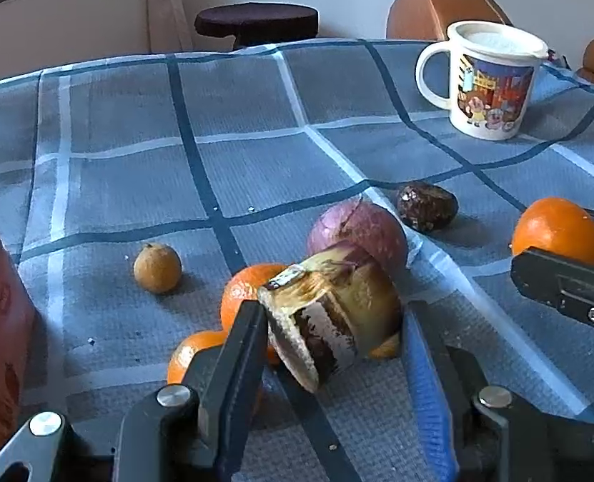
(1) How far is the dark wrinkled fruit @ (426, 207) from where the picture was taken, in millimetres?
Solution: 257 millimeters from the camera.
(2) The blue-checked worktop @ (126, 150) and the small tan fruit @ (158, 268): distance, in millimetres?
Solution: Around 154 millimeters, point to point.
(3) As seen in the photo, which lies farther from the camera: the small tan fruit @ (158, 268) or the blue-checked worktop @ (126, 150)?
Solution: The farther one is the blue-checked worktop.
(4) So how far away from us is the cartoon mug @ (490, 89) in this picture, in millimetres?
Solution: It's about 347 millimeters away.
